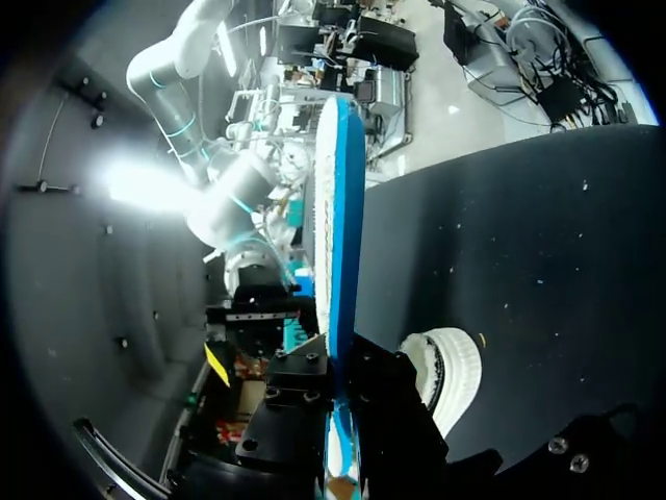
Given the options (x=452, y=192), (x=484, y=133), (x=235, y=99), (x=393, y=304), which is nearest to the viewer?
(x=452, y=192)

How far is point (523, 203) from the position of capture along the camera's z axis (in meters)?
0.110

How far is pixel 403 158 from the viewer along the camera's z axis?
1640mm

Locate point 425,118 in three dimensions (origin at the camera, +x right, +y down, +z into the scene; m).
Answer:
(0.630, -1.002, 1.290)

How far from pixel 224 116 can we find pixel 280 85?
3.322 meters

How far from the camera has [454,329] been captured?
0.171 meters

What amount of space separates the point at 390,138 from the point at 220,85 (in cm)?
386.3

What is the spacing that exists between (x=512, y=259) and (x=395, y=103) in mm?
1828

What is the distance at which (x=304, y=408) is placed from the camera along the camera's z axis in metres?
0.060

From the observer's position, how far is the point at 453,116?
3.276 feet

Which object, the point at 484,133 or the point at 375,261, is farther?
the point at 484,133

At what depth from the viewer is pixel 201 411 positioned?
2.643 metres

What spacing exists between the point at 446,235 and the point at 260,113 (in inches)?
71.44

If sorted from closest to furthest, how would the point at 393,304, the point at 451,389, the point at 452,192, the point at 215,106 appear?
the point at 451,389 → the point at 452,192 → the point at 393,304 → the point at 215,106

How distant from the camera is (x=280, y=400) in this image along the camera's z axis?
6.4 cm

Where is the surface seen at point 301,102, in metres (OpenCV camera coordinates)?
(-0.348, -1.418, 1.662)

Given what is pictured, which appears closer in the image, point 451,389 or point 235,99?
point 451,389

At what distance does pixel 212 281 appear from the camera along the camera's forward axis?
4498mm

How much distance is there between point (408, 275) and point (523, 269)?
0.164 meters

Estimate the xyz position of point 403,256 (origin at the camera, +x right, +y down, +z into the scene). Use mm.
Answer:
(86, 1, 286)

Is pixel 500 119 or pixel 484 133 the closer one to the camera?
pixel 500 119

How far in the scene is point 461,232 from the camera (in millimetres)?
178

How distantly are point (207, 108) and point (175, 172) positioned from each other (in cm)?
146.0
